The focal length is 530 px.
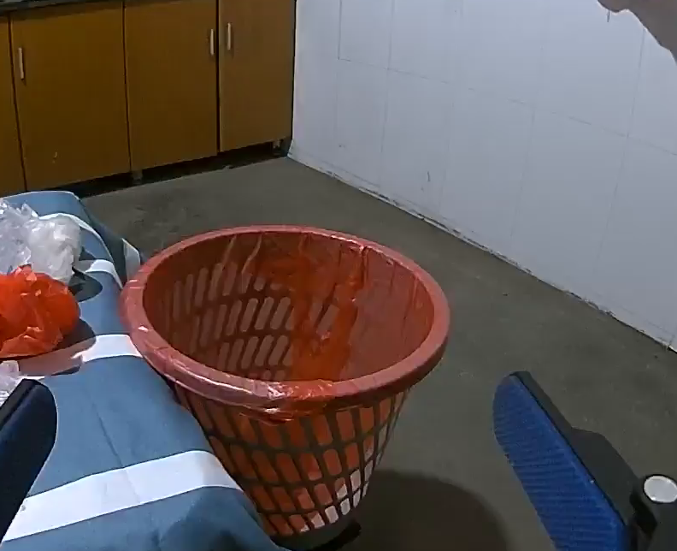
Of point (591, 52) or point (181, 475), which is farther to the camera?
point (591, 52)

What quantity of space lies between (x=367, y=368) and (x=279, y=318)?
0.387 feet

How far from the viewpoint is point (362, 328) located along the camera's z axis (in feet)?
1.88

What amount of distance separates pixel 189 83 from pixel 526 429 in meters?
2.02

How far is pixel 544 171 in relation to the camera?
1.41 meters

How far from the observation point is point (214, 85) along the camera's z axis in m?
1.94

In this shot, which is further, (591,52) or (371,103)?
(371,103)

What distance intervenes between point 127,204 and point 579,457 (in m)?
1.91

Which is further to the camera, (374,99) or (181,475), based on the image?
(374,99)

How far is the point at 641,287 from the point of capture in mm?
1260

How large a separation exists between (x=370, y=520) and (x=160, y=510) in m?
0.63

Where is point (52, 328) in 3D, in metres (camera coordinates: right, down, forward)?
(-0.200, 0.041, 0.332)

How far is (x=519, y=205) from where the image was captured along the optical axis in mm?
1511

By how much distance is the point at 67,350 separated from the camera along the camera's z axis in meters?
0.35

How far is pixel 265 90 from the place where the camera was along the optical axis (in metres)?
2.10

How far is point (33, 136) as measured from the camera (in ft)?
5.15

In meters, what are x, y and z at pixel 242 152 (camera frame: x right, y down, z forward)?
(-0.429, -0.551, 2.301)

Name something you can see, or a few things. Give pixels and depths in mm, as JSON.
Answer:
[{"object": "red basket", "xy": [286, 349], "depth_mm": 620}]
